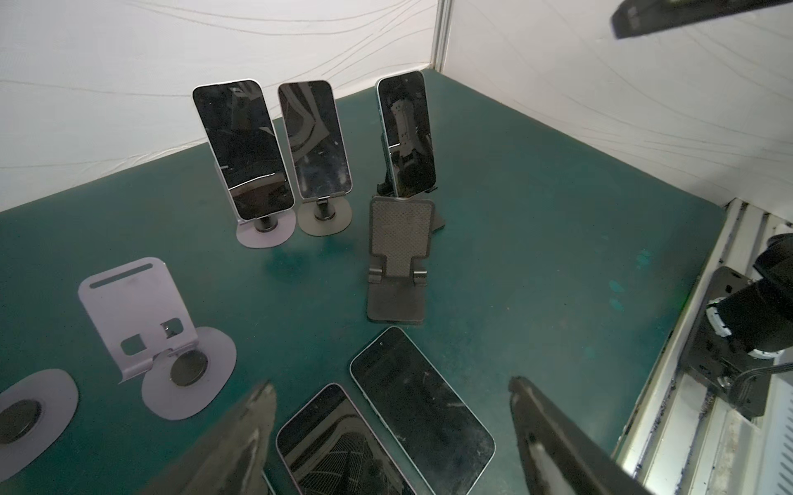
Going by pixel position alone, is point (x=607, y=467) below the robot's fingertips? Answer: Yes.
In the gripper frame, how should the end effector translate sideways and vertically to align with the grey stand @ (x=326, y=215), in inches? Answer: Go 3.7 inches left and 2.9 inches down.
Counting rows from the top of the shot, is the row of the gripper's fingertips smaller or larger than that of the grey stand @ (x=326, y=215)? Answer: The row number is larger for the gripper's fingertips.
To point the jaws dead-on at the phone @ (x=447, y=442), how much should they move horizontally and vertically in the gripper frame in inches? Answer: Adjust 2.2 inches right and 7.5 inches down.
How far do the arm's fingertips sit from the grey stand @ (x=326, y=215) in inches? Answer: Close to 14.0 inches.
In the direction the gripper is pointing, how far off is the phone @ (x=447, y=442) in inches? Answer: 3.5 inches ahead.
